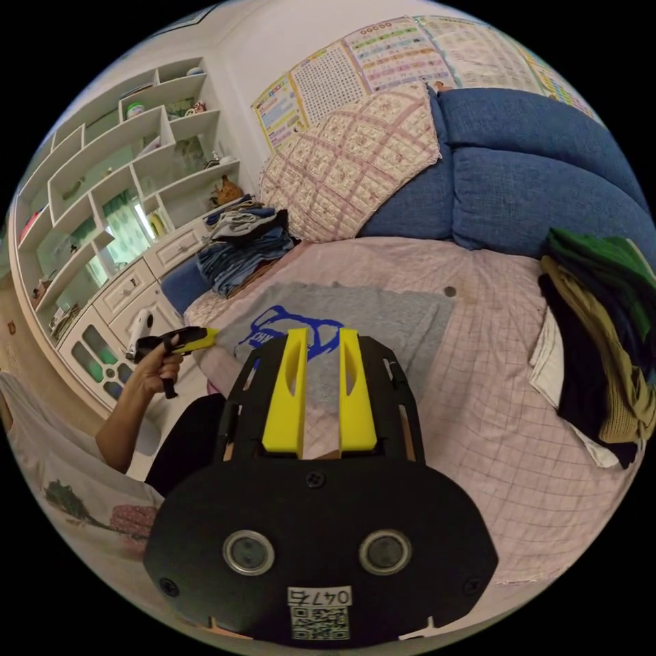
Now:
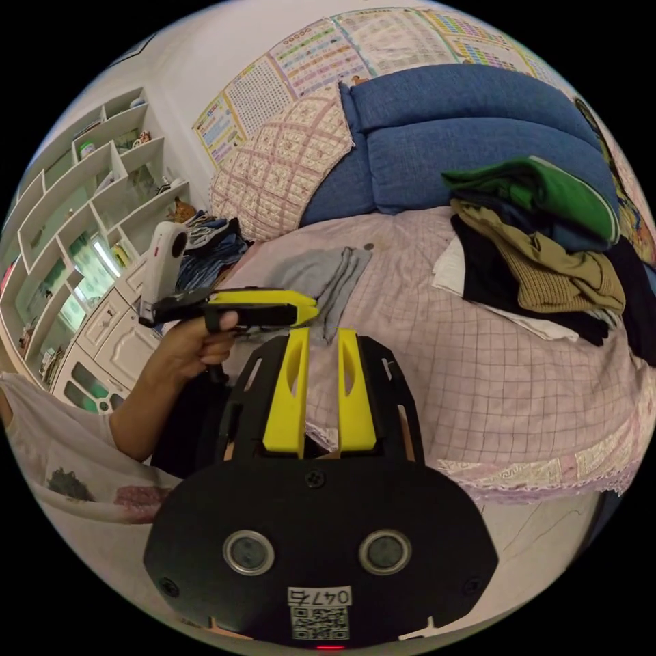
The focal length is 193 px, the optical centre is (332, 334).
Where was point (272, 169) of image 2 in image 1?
[337, 163]
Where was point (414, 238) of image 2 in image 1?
[504, 296]
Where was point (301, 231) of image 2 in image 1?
[359, 242]
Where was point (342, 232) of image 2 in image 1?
[411, 258]
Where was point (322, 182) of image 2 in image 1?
[396, 192]
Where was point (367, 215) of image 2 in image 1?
[440, 242]
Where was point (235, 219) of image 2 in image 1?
[284, 211]
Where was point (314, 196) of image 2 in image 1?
[384, 205]
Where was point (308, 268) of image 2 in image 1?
[372, 301]
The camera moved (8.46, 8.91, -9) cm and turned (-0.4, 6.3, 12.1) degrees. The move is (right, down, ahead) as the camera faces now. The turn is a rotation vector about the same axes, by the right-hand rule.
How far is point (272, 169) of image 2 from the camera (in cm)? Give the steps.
In image 1: (337, 163)
Lens distortion: too large to triangulate
Depth by eye ≈ 62.1 cm
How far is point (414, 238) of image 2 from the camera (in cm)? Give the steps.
In image 1: (504, 296)
Lens distortion: too large to triangulate
Depth by eye ≈ 41.4 cm
